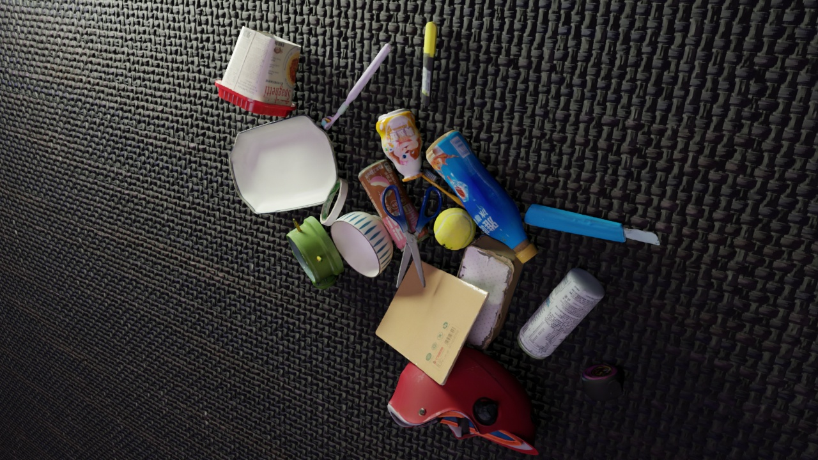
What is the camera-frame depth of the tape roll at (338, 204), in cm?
101.6
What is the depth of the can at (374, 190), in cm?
96.0
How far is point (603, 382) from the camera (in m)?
0.836
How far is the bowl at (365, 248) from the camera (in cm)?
99.4
